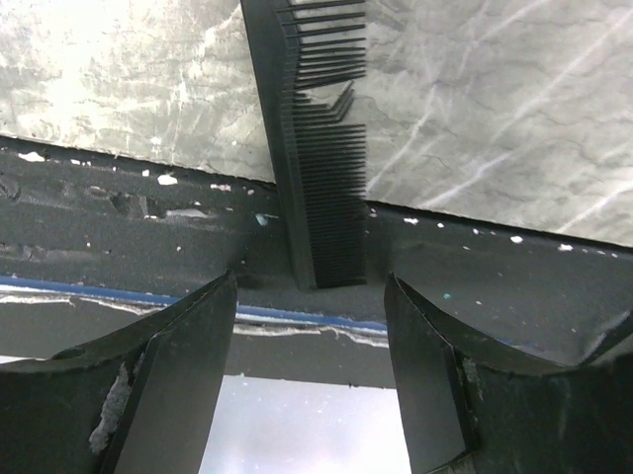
Operator: Identify the one closer to the camera: the spot at 303,377 or the black rail located at 128,221.
[A] the spot at 303,377
[B] the black rail located at 128,221
Robot: B
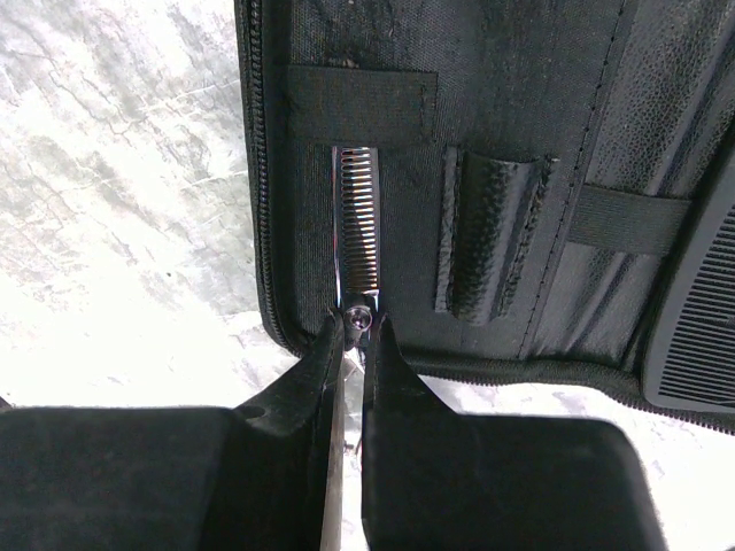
Operator: Identify the one closer to the camera: the open black pouch located at 518,92 or the scissors located at 358,217.
[A] the scissors
[B] the open black pouch
Robot: B
